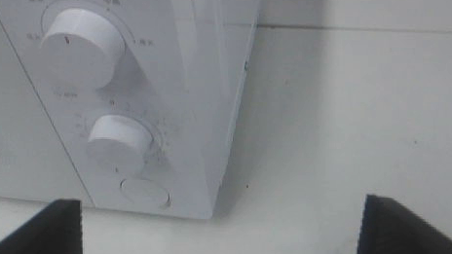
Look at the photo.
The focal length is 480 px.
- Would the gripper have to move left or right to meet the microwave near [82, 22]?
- Left
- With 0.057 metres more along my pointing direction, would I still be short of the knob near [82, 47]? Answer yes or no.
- Yes
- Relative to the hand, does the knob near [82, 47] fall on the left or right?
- Left
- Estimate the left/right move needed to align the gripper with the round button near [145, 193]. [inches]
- Left by 2.0 inches
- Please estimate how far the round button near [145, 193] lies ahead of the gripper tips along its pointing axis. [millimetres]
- 210 millimetres
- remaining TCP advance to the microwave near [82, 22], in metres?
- 0.134 metres
